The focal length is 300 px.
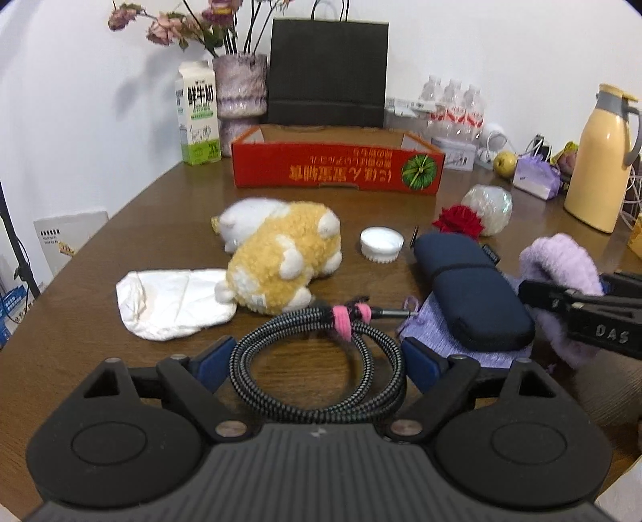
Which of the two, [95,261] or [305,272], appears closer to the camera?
[305,272]

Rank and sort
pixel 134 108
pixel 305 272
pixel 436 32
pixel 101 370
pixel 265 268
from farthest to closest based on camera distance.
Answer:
pixel 134 108
pixel 436 32
pixel 305 272
pixel 265 268
pixel 101 370

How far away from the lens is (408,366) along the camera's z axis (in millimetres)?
133

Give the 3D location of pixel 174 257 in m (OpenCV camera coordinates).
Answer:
(-0.145, -0.010, 0.274)

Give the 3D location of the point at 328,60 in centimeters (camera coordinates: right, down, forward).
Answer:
(2.0, -44.0, 52.6)

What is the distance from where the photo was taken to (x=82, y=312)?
7.85 inches

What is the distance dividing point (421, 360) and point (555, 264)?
0.132 meters

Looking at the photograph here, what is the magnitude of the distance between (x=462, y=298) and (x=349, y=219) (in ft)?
0.651

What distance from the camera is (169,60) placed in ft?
1.862

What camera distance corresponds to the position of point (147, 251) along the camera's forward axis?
0.930 feet

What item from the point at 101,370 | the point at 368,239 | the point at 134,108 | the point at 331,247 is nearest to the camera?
the point at 101,370

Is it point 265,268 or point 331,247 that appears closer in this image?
point 265,268

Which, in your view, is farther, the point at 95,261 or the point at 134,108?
the point at 134,108

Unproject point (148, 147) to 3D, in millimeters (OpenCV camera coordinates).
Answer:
(-482, -339, 693)

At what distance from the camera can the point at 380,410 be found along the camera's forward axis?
4.50 inches

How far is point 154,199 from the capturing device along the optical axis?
415mm

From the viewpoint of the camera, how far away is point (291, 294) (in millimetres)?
196

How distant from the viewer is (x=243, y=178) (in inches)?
17.01

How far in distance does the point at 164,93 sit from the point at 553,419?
89.0 cm

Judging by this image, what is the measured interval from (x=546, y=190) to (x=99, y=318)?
2.590 ft

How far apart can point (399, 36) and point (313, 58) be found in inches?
10.33

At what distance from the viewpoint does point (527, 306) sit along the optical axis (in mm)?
180

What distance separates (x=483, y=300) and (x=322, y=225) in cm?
12.7
